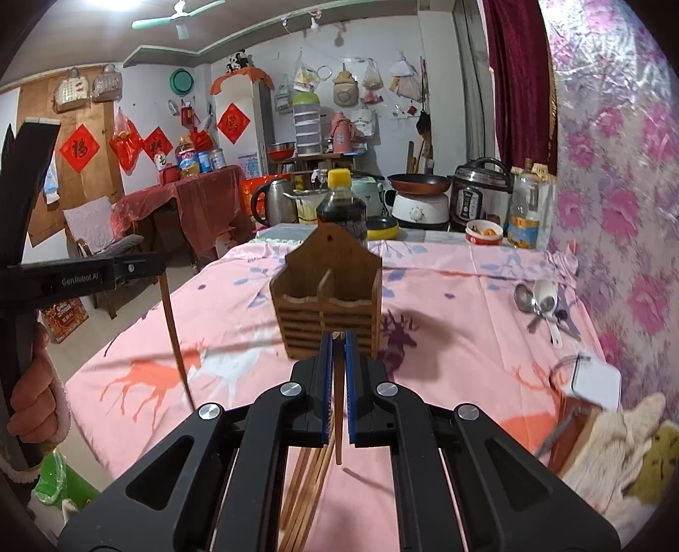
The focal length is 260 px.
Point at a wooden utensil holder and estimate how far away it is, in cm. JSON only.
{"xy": [329, 286], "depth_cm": 35.3}
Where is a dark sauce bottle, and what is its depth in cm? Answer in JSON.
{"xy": [343, 209], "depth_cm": 35.6}
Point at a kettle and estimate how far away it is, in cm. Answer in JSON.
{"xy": [279, 207], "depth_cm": 110.7}
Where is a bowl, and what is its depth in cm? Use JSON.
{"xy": [475, 236], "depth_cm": 67.3}
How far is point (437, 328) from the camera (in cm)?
41.9
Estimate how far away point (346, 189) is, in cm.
35.8
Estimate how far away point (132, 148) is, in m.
1.729
